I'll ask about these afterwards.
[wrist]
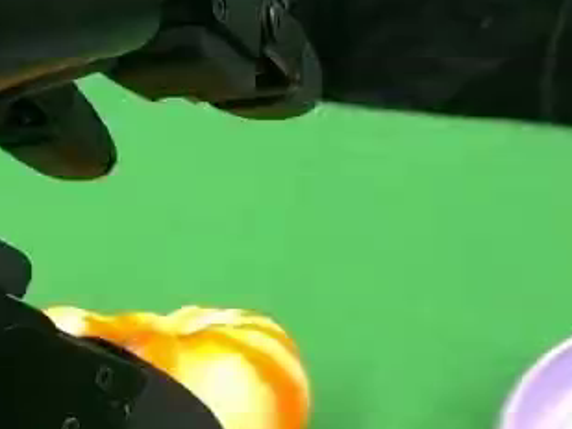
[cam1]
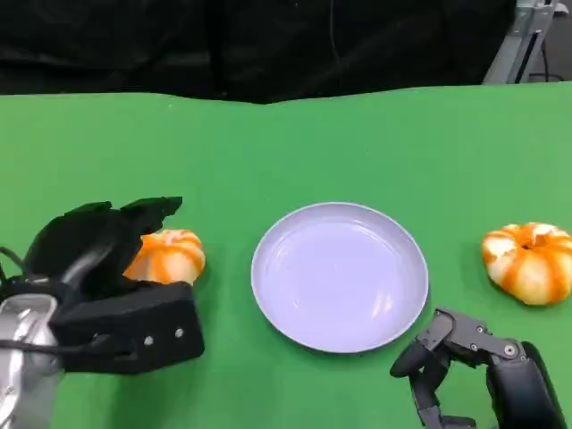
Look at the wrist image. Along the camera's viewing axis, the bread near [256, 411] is 7.9 inches out.
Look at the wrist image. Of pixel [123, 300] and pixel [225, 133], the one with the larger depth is pixel [225, 133].
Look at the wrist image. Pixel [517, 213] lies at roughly 15.9 inches from the camera.
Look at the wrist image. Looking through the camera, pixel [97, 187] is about 15.7 inches away.
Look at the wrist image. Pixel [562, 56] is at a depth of 31.0 inches.
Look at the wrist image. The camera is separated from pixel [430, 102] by 32.7 inches.
